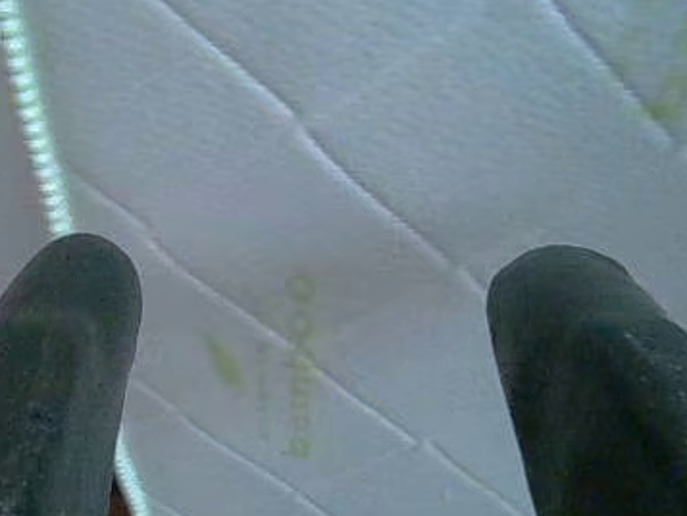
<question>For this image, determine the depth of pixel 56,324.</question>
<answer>Its depth is about 7.3 cm.</answer>
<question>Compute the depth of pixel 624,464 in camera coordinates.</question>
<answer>Pixel 624,464 sits about 7.1 cm away.</answer>
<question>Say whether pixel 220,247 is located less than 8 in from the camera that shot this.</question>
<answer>no</answer>
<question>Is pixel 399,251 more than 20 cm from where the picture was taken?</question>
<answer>yes</answer>
